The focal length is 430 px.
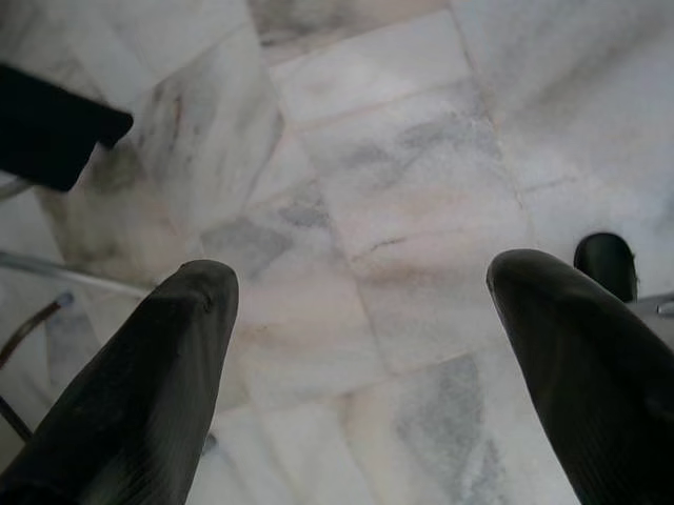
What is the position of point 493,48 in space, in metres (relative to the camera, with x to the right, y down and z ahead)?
(0.213, -0.290, 0.605)

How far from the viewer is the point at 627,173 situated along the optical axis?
560 mm

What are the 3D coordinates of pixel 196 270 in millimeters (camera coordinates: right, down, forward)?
(-32, 4, 94)

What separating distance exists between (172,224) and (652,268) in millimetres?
783

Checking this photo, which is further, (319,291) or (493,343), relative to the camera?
(319,291)

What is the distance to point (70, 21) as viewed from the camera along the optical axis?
90.2cm

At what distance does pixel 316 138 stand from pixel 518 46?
0.322m

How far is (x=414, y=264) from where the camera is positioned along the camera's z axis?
65.8 centimetres

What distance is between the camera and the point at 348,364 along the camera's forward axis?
0.702 meters

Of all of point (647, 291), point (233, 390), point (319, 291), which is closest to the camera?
point (647, 291)

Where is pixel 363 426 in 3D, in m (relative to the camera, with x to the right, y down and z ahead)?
(0.034, 0.280, 0.696)

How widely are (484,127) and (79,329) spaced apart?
901 millimetres

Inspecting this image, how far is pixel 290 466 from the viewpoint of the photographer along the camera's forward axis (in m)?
0.752

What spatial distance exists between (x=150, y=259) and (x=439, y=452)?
63.7 cm

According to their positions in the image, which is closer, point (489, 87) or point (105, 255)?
point (489, 87)

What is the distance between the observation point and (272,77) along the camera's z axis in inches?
28.71

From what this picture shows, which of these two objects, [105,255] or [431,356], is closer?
[431,356]

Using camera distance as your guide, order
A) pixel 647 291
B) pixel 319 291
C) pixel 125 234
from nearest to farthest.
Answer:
pixel 647 291, pixel 319 291, pixel 125 234

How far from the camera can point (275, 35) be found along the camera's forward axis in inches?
28.54

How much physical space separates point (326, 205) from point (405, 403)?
1.105ft

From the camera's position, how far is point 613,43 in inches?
21.98

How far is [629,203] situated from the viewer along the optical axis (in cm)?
56.0

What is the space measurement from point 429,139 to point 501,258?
57.0cm
